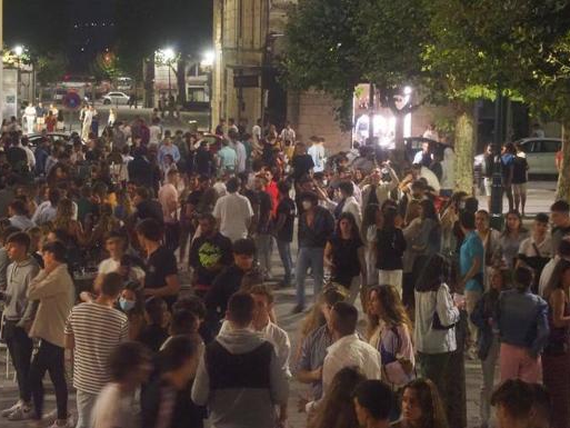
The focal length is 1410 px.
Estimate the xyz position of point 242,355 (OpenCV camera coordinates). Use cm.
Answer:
(-26, 87, 868)

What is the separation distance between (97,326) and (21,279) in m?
2.34

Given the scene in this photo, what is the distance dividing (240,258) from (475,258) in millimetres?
3319

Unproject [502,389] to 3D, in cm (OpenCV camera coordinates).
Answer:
(120, 97, 778)

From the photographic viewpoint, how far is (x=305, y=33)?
3873 centimetres

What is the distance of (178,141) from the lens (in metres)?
32.7

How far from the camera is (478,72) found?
20567 mm

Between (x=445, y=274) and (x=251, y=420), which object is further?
(x=445, y=274)

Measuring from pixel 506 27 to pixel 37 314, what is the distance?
8548mm

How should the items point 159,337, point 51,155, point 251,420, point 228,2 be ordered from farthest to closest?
point 228,2 → point 51,155 → point 159,337 → point 251,420

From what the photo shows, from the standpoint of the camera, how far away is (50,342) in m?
11.8

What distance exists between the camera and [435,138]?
130 feet

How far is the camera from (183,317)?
30.8 feet

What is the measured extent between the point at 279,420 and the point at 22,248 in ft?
13.1

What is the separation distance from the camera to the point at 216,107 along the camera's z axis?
5983 cm

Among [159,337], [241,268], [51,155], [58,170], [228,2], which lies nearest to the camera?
[159,337]

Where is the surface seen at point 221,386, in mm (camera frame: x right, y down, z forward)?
(-389, 1057, 8620)

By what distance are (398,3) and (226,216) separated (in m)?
12.8

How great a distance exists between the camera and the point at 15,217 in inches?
639

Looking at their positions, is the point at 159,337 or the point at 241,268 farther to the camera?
the point at 241,268

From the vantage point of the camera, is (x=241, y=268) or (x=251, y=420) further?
(x=241, y=268)

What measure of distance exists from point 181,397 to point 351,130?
114 ft

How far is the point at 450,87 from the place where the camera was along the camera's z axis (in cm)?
2728
